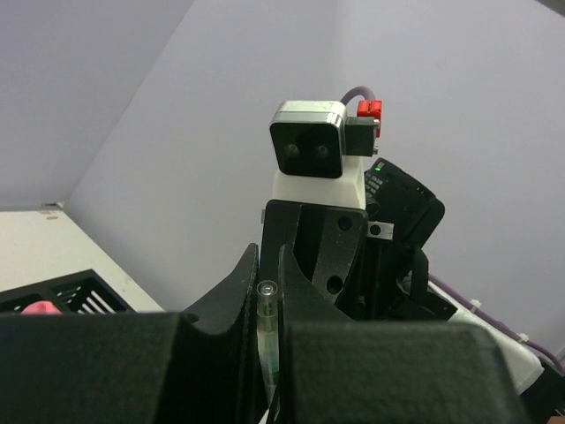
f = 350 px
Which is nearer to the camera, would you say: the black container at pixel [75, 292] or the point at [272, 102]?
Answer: The black container at pixel [75, 292], by the look of it.
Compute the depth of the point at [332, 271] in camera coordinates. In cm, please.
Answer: The depth is 17.1cm.
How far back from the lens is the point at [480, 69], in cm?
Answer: 63.2cm, roughly.
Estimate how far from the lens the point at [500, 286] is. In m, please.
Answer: I'd say 0.634m.
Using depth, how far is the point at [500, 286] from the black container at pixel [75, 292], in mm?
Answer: I'd say 713mm.
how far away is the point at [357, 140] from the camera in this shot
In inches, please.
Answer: Around 7.7in.
